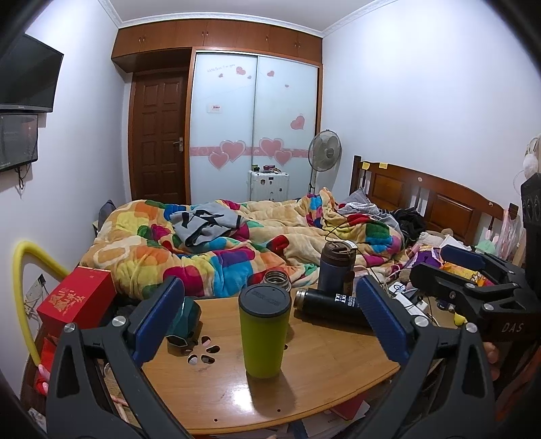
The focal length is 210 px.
**Give me the width of the dark lid at <265, 300>, please. A rough figure will do.**
6 centimetres

**Tell me the distance between the camera and the dark lid at <265, 300>. A rough figure will do.**
24 centimetres

**What's the z-distance of the round wooden table at <304, 382> from the camera? A rough figure will do.**
28 centimetres

